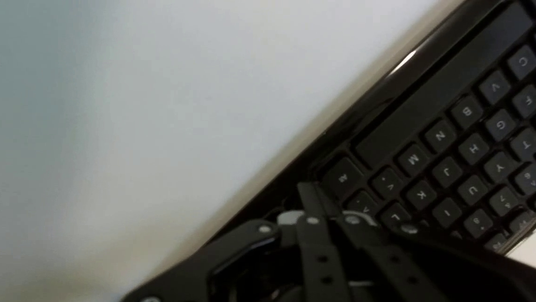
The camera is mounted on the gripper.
I'm wondering how far the key at column 445, row 211 is from the space bar at column 427, row 102. Use centimeters. A rough figure will do. Just the number.
=> 6
Find the depth of the space bar at column 427, row 102. Use centimeters. A rough figure will do. Just the number.
=> 19
